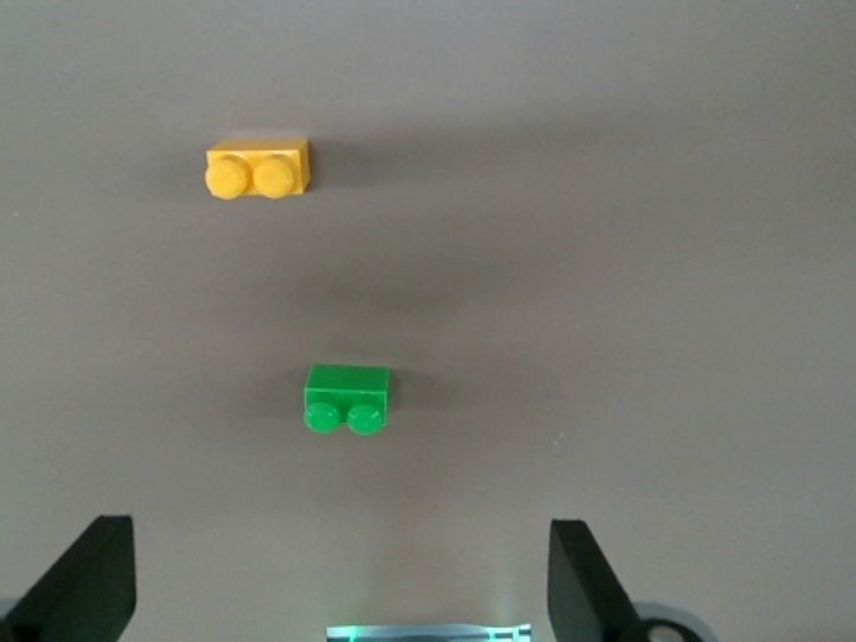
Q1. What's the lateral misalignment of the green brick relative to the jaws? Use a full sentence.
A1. With respect to the gripper tips, the lateral displacement of the green brick is 2.7 cm left.

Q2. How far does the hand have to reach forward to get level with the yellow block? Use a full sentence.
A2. Depth-wise, along the approach, the yellow block lies in front of the fingers by 31.4 cm.

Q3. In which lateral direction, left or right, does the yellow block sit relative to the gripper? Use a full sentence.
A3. The lateral correction needed for the yellow block is to the left.

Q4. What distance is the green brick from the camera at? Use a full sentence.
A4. Judging by eye, the green brick is 52.9 cm from the camera.

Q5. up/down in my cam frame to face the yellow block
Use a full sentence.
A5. Judging by the wrist camera, the tool tip reaches alignment with the yellow block by moving up.

